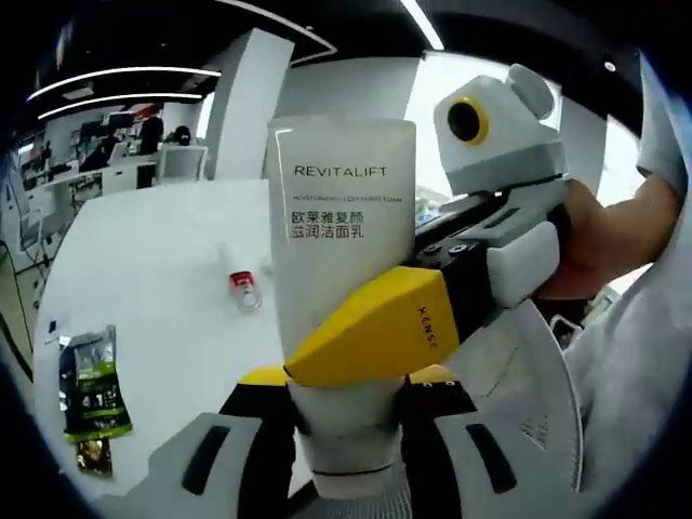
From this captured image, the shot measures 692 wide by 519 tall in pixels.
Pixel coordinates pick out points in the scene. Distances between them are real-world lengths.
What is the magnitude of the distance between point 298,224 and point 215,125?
3152 mm

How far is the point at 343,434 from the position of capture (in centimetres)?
6.7

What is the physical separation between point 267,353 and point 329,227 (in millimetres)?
235

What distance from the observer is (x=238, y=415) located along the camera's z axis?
5.8 centimetres

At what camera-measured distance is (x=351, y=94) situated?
255.6cm

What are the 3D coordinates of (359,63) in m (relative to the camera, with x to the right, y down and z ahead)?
(0.128, -2.796, 2.377)

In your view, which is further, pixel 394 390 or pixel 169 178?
pixel 169 178

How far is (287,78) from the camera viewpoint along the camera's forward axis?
3007 mm

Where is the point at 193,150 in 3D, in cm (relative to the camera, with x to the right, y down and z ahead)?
(-132.2, -91.2, 142.9)

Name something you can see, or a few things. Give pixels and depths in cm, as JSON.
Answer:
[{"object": "white table", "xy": [162, 260], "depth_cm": 32.6}]

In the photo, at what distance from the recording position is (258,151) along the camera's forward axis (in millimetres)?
2656

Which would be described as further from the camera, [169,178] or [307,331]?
[169,178]

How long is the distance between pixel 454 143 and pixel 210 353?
0.298 m

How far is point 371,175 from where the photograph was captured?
0.207 ft

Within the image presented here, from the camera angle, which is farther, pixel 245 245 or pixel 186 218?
pixel 186 218

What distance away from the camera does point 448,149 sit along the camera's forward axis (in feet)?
0.375

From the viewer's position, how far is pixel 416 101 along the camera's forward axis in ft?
7.170

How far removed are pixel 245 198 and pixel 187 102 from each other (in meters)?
5.428
